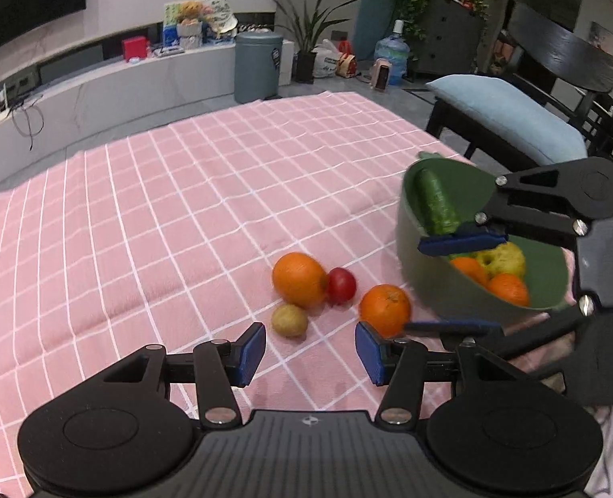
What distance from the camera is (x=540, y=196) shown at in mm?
125

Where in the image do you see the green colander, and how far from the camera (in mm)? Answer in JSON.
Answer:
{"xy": [436, 287], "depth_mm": 222}

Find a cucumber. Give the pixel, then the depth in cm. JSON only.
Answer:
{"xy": [436, 202], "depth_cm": 26.6}

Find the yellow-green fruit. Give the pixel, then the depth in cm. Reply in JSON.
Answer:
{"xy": [504, 259], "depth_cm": 24.0}

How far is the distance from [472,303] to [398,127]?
0.43 meters

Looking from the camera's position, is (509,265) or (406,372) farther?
(509,265)

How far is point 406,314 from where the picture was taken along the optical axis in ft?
0.72

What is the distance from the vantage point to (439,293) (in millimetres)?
222

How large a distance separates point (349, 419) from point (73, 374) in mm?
241

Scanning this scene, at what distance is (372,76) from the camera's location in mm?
1889

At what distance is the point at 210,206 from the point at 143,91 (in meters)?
1.40

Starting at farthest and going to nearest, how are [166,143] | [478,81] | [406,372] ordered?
[478,81], [166,143], [406,372]

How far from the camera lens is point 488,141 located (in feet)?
1.92

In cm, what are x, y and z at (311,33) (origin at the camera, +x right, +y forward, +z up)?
(2.4, 157.6, 141.7)

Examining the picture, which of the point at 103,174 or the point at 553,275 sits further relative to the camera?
the point at 103,174

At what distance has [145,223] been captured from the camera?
0.29 metres

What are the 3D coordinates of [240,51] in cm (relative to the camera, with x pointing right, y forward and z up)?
(-34.0, 126.1, 102.1)

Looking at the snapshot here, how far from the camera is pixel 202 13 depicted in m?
1.23

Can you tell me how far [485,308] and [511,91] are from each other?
80.2 centimetres

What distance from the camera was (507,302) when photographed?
0.583 ft
